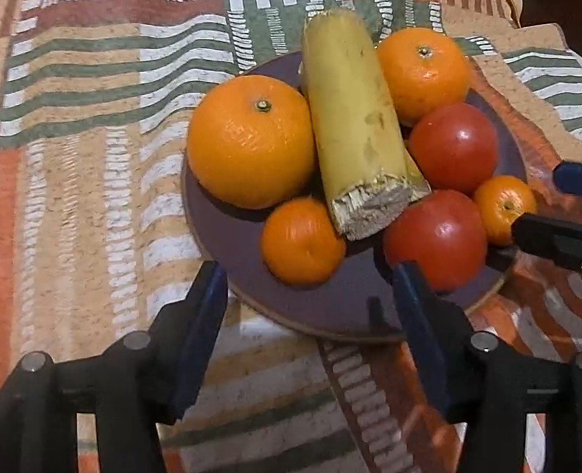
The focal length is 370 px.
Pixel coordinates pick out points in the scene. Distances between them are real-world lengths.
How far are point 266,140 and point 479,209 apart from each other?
0.341ft

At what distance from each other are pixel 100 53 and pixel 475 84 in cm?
28.7

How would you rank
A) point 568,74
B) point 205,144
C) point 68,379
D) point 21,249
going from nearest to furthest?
point 68,379
point 205,144
point 21,249
point 568,74

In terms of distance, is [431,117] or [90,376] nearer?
[90,376]

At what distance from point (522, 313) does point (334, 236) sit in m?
0.102

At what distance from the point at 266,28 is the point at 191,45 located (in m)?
0.073

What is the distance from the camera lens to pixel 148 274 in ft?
0.567

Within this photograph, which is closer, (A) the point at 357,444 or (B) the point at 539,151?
(A) the point at 357,444

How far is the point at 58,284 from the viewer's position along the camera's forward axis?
0.572 feet

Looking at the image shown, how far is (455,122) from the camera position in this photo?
16.1 cm

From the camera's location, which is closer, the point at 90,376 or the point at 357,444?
the point at 90,376

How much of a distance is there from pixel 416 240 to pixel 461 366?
0.080 m

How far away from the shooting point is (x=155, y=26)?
9.97 inches

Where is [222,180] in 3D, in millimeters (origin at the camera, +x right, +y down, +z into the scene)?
(-31, -25, 163)

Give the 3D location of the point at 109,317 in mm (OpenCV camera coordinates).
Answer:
(-91, 44, 169)

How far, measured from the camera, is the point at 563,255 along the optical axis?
0.114 m

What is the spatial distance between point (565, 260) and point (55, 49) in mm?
339

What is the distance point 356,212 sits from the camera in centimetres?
14.1

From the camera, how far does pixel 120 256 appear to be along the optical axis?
18.3 cm

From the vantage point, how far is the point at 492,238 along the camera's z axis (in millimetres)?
160

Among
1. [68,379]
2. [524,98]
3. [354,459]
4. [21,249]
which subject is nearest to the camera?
[68,379]

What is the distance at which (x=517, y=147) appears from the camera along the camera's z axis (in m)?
0.189

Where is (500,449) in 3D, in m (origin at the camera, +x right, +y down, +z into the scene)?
(0.035, 0.039, 0.050)
